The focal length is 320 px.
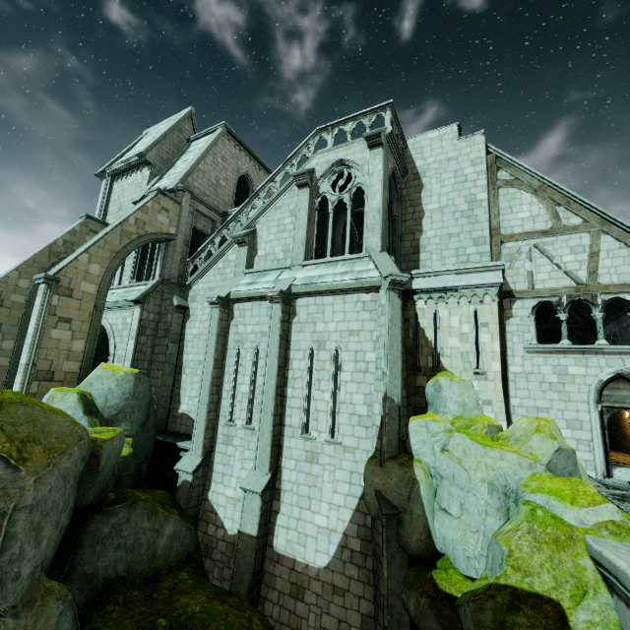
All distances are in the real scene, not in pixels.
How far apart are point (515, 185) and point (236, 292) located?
12317 mm

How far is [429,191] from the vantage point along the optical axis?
14.1 meters

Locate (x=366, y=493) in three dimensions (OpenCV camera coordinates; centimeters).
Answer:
(145, 502, 885)

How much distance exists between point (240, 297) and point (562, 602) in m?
11.8

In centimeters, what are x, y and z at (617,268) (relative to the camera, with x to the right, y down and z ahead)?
(1041, -161, 1083)

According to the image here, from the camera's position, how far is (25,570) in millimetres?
5781

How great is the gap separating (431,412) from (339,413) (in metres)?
2.87

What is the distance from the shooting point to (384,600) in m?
7.74

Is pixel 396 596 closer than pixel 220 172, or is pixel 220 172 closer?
pixel 396 596

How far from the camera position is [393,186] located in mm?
14344

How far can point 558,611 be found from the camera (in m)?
4.51

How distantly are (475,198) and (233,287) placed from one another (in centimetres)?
1080

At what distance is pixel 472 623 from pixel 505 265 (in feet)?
37.5

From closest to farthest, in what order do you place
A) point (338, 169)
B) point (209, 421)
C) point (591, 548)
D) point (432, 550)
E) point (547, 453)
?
point (591, 548) → point (547, 453) → point (432, 550) → point (209, 421) → point (338, 169)

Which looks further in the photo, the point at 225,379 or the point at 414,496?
the point at 225,379

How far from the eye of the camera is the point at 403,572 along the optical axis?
8.05m

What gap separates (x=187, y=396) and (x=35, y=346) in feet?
19.8

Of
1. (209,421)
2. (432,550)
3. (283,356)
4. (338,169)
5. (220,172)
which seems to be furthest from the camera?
(220,172)

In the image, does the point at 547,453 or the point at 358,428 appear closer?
the point at 547,453

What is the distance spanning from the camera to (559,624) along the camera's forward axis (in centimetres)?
440

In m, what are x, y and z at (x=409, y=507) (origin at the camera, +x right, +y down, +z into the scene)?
(2.44, 4.99, 8.16)

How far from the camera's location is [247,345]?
41.2ft

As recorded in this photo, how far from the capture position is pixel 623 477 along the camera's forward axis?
398 inches
